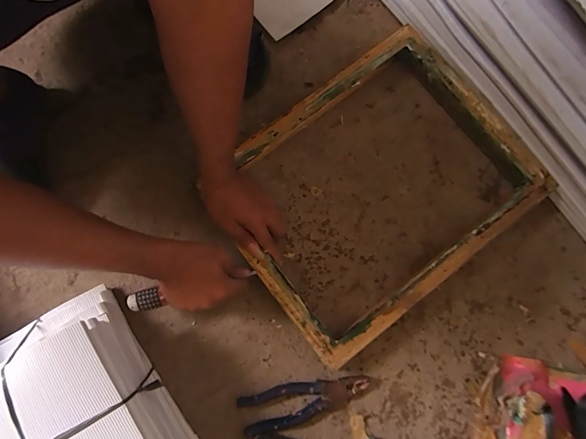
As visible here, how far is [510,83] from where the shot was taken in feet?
1.805

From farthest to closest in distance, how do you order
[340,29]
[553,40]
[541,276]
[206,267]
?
[340,29] > [541,276] > [553,40] > [206,267]

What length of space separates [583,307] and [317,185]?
0.448 m

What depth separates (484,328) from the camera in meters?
0.557

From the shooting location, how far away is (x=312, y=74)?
61.5cm

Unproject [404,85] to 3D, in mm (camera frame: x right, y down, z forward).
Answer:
(189, -228, 612)

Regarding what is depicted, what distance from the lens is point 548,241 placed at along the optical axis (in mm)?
580

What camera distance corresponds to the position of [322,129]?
0.599 meters

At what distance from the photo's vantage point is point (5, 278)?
20.09 inches

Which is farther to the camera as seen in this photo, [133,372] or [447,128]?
[447,128]

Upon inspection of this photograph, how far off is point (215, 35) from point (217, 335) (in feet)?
1.345

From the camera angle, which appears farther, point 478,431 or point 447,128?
point 447,128

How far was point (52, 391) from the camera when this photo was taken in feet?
1.332

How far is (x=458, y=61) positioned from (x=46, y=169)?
2.242ft

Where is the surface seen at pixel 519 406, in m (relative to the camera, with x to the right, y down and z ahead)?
(0.309, 0.257, 0.505)

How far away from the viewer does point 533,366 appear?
1.777 ft

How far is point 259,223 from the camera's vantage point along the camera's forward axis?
50.6cm

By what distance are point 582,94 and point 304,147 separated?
1.268 feet

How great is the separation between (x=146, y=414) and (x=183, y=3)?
445 mm

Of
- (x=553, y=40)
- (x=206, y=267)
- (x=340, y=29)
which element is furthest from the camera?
(x=340, y=29)

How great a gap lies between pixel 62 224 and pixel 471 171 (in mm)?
593

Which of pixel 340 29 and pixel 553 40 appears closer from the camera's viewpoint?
pixel 553 40

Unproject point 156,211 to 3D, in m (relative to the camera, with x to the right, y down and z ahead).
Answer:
(-0.221, -0.012, 0.553)
